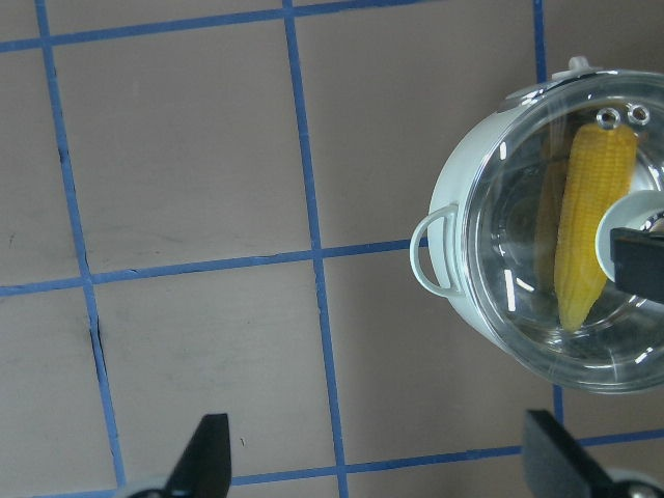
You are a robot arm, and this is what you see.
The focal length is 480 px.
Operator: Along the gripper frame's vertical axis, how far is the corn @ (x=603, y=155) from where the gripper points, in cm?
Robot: Up by 11.1 centimetres.
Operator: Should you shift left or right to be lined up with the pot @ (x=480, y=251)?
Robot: Right.
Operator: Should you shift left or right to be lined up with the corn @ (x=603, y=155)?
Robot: Right.
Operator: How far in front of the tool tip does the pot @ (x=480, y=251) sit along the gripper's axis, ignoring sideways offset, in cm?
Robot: Approximately 21.0 centimetres.
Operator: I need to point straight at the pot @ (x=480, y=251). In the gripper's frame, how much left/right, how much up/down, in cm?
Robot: Right by 9.9 centimetres; up by 3.5 centimetres.
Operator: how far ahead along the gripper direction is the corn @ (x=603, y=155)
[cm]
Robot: Approximately 24.2 centimetres.
